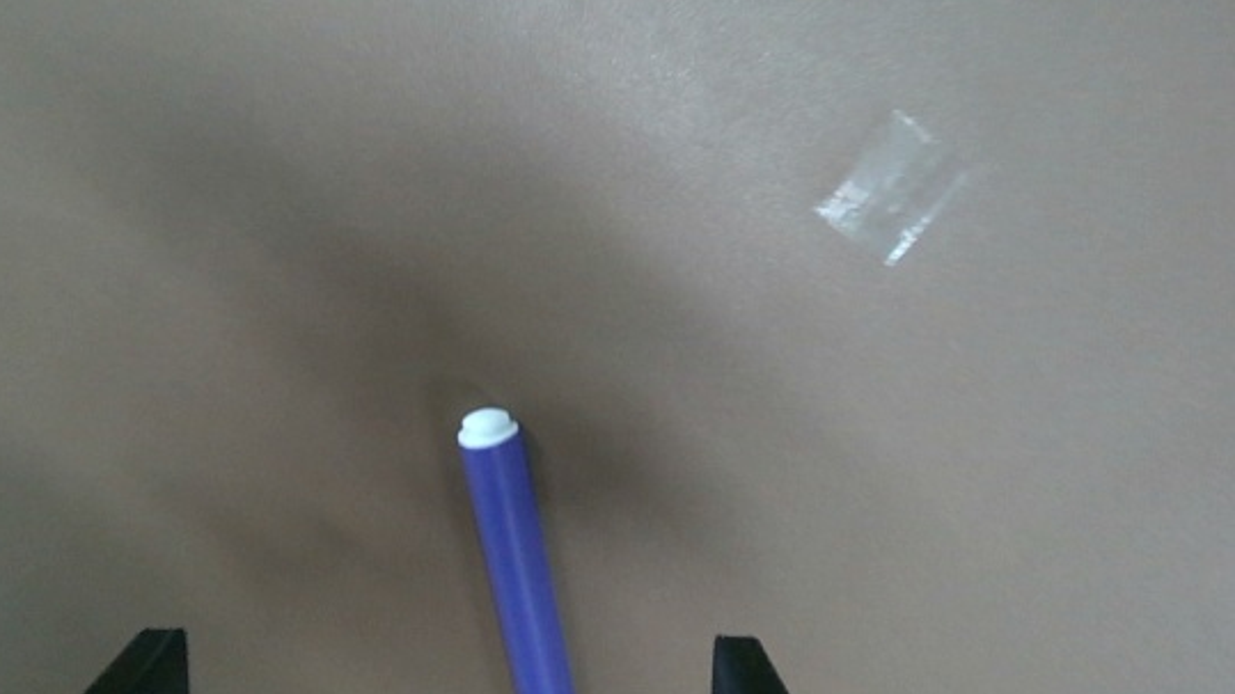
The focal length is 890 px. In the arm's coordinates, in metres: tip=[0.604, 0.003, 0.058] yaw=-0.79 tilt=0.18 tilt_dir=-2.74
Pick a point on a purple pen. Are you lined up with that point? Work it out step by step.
Purple pen: pixel (493, 452)
Where the gripper would land: (484, 503)
Error right in the image: about 0.003 m
Error up in the image: about 0.015 m
Image right, in the arm's axes = (cos(yaw), sin(yaw)) = (cos(-0.79), sin(-0.79)) = (0.704, -0.710)
Image up, in the arm's axes = (-sin(yaw), cos(yaw)) = (0.710, 0.704)
Move = error right * image right + error up * image up = 0.003 * (0.704, -0.710) + 0.015 * (0.710, 0.704) = (0.013, 0.008) m
New position = tip + move = (0.604, 0.003) + (0.013, 0.008) = (0.617, 0.011) m
Length of the move = sqrt(0.013^2 + 0.008^2) = 0.015 m
Lined up (within 0.02 m)? 0.015 < 0.02, so yes
